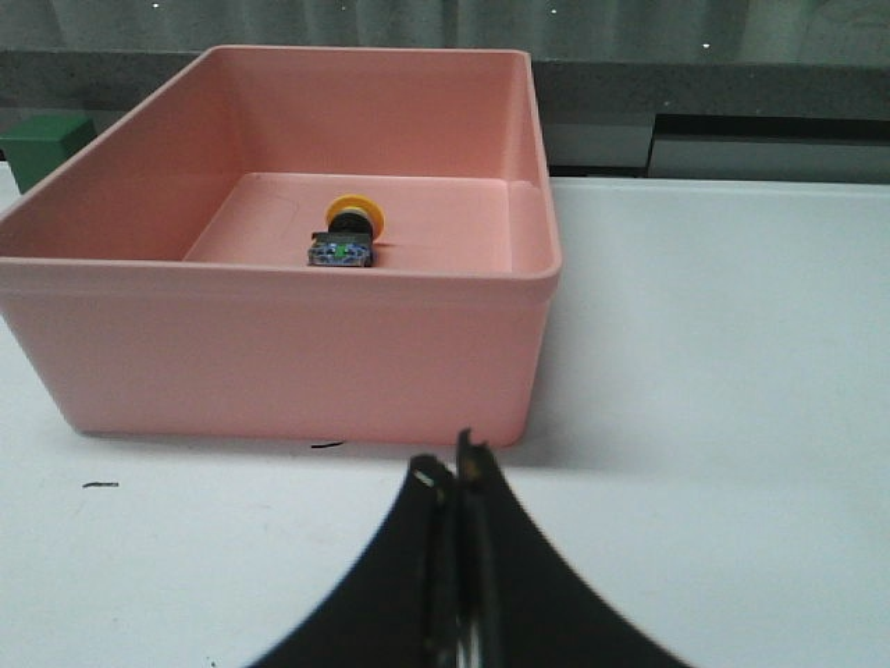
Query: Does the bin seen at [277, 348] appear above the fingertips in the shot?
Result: yes
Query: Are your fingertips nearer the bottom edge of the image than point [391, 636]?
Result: no
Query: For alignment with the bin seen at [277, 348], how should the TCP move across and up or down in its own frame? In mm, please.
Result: 72 millimetres left, 42 millimetres down
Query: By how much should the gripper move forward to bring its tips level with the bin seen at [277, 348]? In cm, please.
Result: 16.5 centimetres
